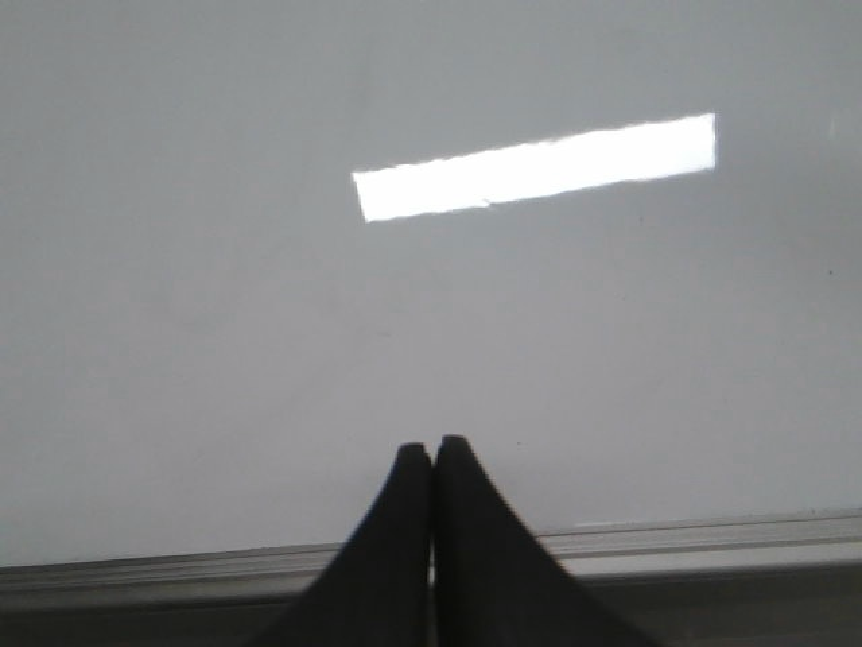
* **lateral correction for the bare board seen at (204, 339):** Left.
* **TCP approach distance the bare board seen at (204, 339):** 18.2 cm.
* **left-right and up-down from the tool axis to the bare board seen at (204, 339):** 10.5 cm left; 4.8 cm down.
